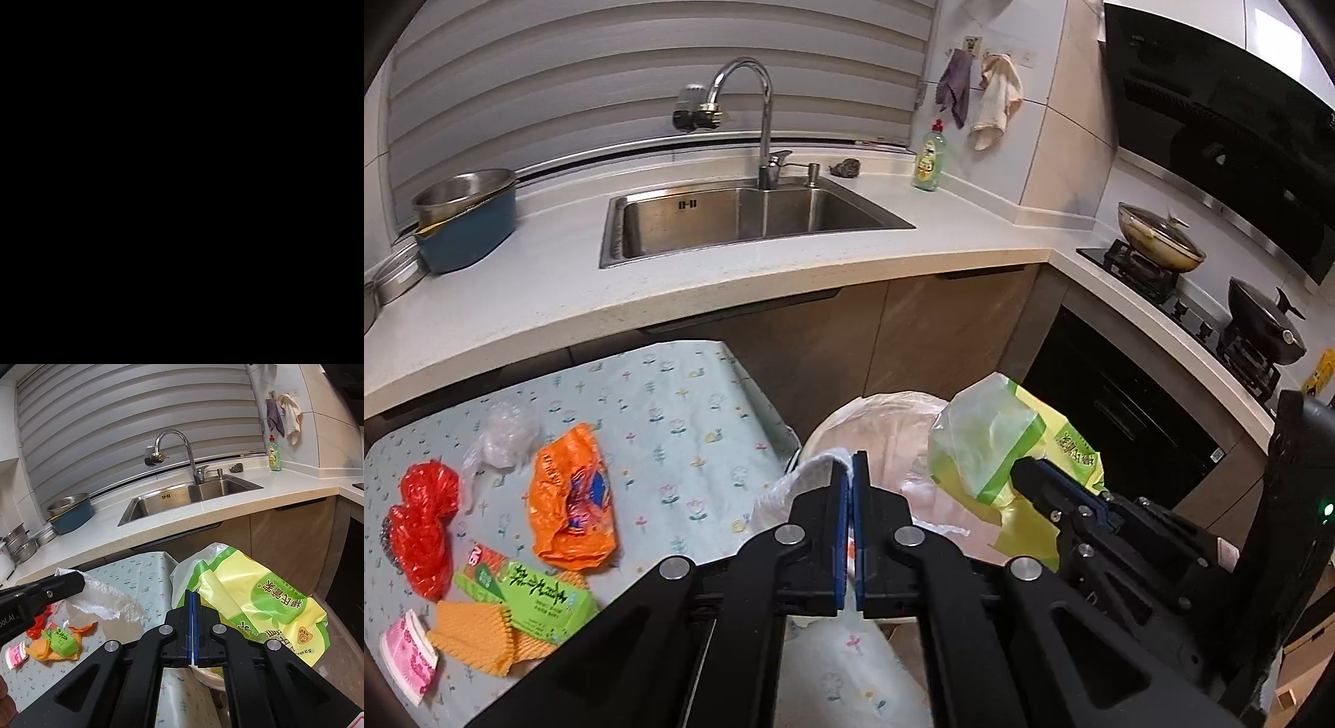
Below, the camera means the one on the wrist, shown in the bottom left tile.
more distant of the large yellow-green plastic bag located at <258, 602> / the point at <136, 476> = point at <136, 476>
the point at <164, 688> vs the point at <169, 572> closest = point at <164, 688>
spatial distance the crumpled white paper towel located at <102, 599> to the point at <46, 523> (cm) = 128.5
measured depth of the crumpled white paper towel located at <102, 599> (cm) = 14.2
